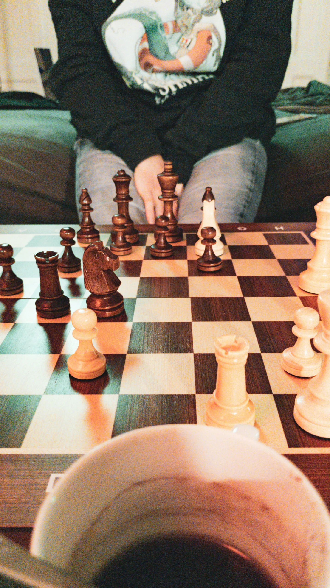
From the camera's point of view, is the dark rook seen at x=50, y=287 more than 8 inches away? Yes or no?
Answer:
Yes.
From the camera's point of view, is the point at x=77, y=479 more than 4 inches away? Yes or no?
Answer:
Yes.
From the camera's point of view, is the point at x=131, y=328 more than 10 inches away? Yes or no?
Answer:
Yes.
